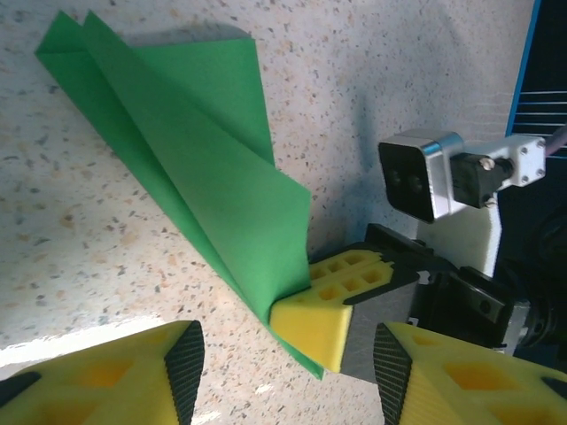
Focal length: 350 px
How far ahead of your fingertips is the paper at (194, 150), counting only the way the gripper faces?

approximately 0.048 m

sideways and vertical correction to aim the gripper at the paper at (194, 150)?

0.033 m left; 0.037 m up

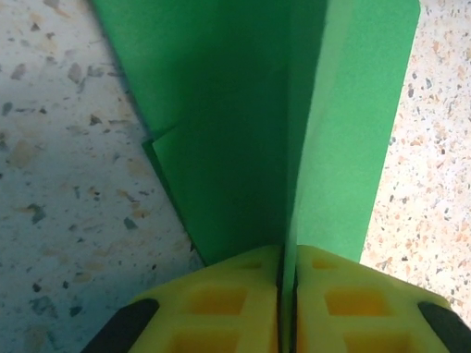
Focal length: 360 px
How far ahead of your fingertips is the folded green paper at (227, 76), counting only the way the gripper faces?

approximately 0.013 m

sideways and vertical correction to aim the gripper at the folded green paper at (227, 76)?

0.014 m left; 0.046 m up

